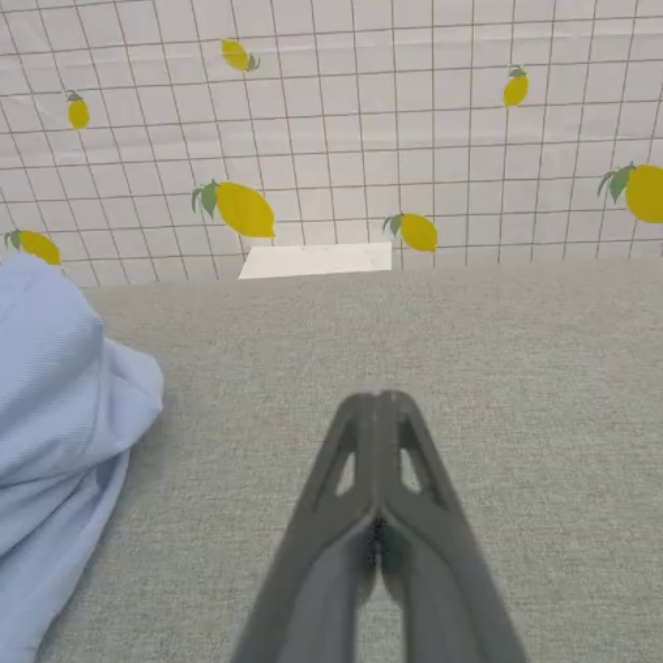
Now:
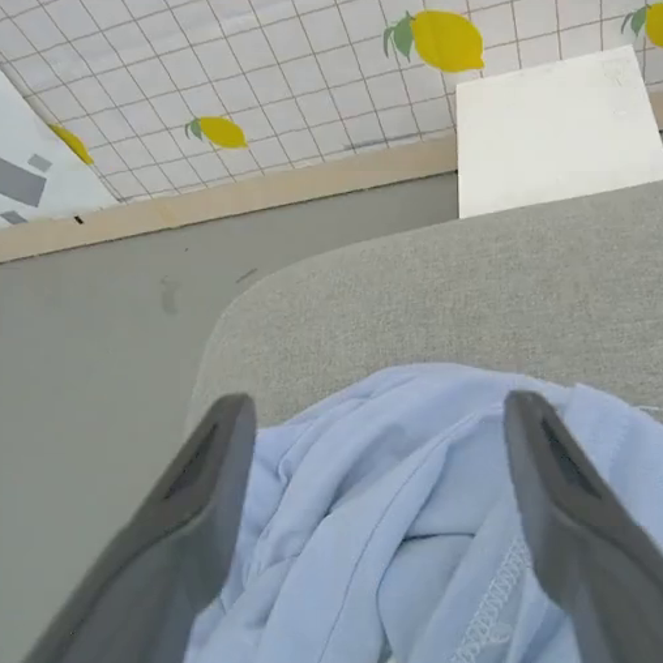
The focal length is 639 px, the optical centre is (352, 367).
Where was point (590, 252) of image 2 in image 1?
[217, 295]
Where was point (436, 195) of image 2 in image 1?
hidden
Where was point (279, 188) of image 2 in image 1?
hidden
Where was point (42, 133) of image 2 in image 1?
out of view
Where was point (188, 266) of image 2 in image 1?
out of view
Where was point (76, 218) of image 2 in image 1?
out of view
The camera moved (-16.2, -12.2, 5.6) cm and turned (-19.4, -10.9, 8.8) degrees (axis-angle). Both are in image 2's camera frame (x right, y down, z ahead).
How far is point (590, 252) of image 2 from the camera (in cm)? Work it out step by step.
Match in image 1: (217, 295)
Lens distortion: small
With the camera's turn undone = (217, 295) rotated by (19.4, 10.9, -8.8) degrees = (307, 78)
Disparity in x = 307 - 590 = -283 px
Pixels from centre = 307 - 352 = -45 px
Depth = (focal length × move right - pixels from centre × move ahead) / disparity = (639 × (-16.2) - (-45) × 5.6) / (-283) = (-10351.8 - (-252)) / (-283) = -10099.8 / (-283) = 35.7 cm
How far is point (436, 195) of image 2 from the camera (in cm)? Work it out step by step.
Match in image 1: hidden, so can't triangulate
Depth by eye ≈ 93.7 cm
